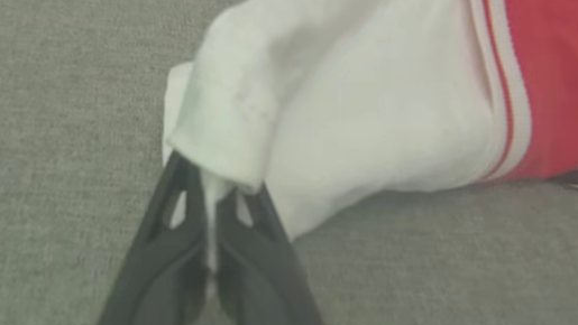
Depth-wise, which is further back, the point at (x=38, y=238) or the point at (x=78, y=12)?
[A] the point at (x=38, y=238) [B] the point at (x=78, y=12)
[B] the point at (x=78, y=12)
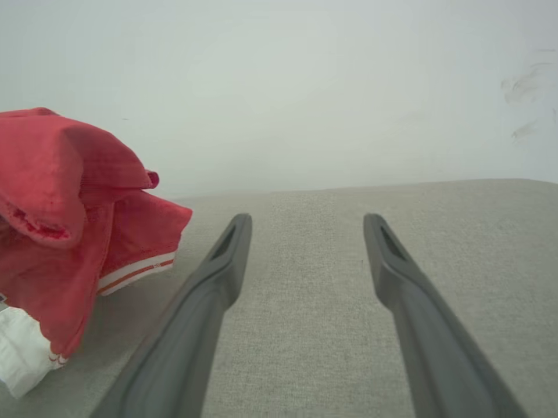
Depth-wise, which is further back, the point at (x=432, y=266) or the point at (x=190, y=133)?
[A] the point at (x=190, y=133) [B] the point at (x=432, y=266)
[A] the point at (x=190, y=133)
